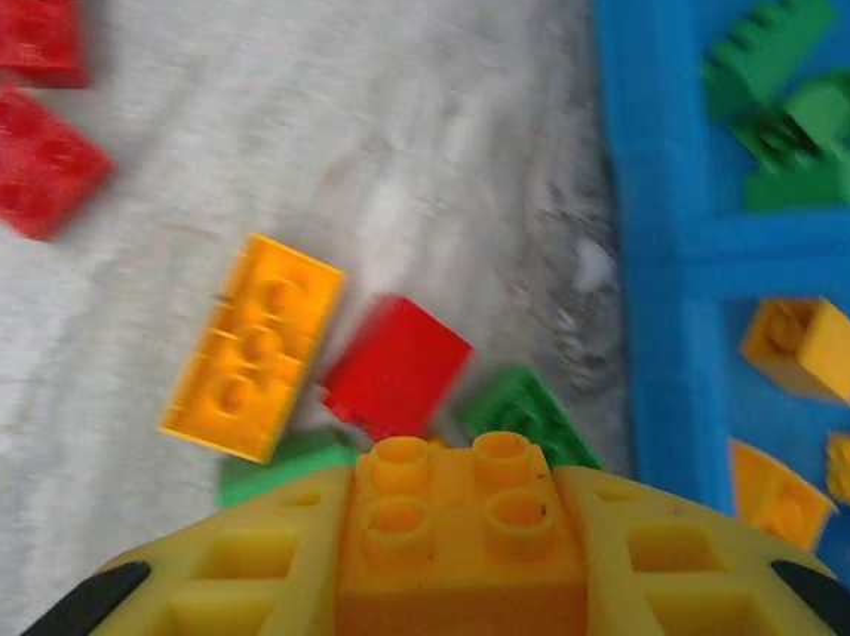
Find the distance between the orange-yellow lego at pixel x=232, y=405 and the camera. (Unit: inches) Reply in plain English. Looks like 7 inches.
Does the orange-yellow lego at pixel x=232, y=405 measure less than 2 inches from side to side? Yes.
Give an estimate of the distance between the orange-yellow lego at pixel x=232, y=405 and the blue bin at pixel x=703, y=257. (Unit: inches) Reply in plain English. I'd say 6 inches.
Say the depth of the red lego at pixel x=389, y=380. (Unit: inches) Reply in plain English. Around 7 inches.
